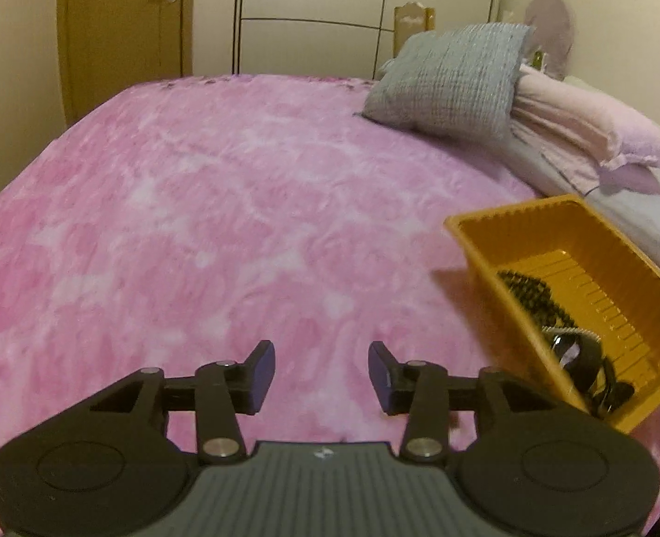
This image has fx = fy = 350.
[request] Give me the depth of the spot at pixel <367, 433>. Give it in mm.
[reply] The spot at pixel <367, 433> sits about 201 mm away.
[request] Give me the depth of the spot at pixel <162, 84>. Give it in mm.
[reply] It's about 946 mm away.
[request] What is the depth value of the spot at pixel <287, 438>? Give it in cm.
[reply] 19.1 cm.
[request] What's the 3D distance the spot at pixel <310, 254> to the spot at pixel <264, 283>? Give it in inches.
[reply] Somewhere around 2.7 in.
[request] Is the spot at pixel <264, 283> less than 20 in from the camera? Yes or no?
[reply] yes
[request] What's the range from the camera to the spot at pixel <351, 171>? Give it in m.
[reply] Depth: 0.541 m.
